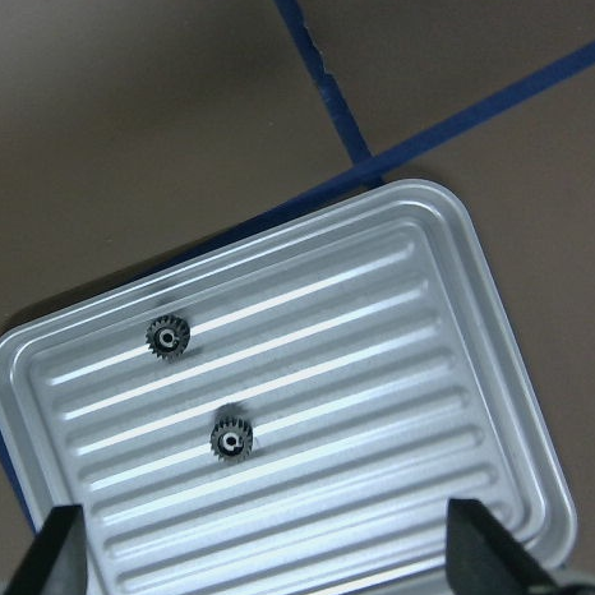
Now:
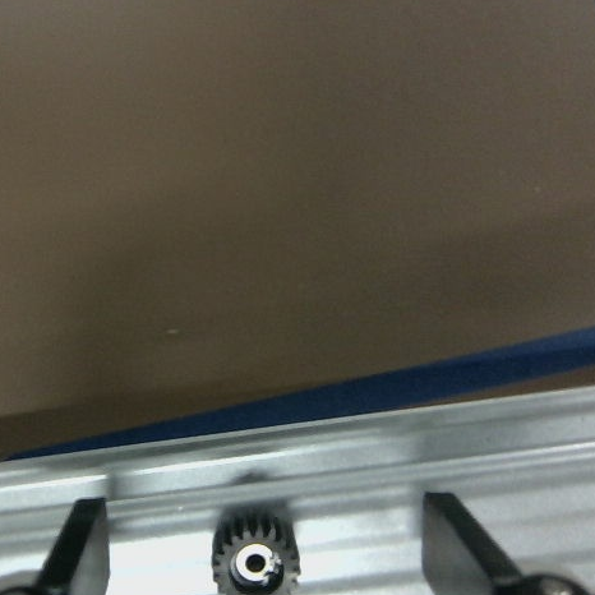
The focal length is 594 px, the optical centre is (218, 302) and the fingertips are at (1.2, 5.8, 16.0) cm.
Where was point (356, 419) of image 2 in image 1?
[204, 255]
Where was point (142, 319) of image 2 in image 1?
[93, 237]
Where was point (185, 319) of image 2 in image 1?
[113, 232]
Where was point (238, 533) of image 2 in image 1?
[158, 328]
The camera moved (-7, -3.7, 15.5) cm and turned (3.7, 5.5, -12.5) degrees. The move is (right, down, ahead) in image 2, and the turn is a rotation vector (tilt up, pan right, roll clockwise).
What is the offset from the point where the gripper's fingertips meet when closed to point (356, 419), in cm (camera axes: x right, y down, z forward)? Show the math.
In image 1: (204, 255)
Lens distortion: small
Corrected for the turn = (204, 255) rotated by (-3.7, -5.5, 12.5) degrees = (154, 285)
Parallax in x = 154 - 356 = -202 px
Pixels from centre = 154 - 218 = -64 px
Depth = (focal length * move right - pixels from centre * move ahead) / parallax = (594 * (-7) - (-64) * 15.5) / (-202) = (-4158 - (-992)) / (-202) = -3166 / (-202) = 15.7 cm
Right of the camera = (x - centre x) * depth / focal length = (356 - 218) * 15.7 / 594 = 3.6 cm
Down from the camera = (y - centre y) * depth / focal length = (419 - 302) * 15.7 / 594 = 3.1 cm
From the fingertips = (right, down, depth) - fingertips = (3.6, 3.1, 15.7) - (1.2, 5.8, 16.0) = (2.4, -2.7, -0.3) cm
Would the fingertips close on that exact spot? no
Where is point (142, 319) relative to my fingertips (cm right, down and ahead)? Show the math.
In image 1: (93, 237)
Lens distortion: small
Corrected for the turn = (93, 237) rotated by (-3.7, -5.5, 12.5) degrees = (47, 242)
Parallax in x = 47 - 142 = -95 px
Pixels from centre = 47 - 218 = -171 px
Depth = (focal length * move right - pixels from centre * move ahead) / parallax = (594 * (-7) - (-171) * 15.5) / (-95) = (-4158 - (-2650.5)) / (-95) = -1507.5 / (-95) = 15.9 cm
Right of the camera = (x - centre x) * depth / focal length = (142 - 218) * 15.9 / 594 = -2.0 cm
Down from the camera = (y - centre y) * depth / focal length = (319 - 302) * 15.9 / 594 = 0.5 cm
From the fingertips = (right, down, depth) - fingertips = (-2.0, 0.5, 15.9) - (1.2, 5.8, 16.0) = (-3.2, -5.3, -0.1) cm
Would the fingertips close on that exact spot? no
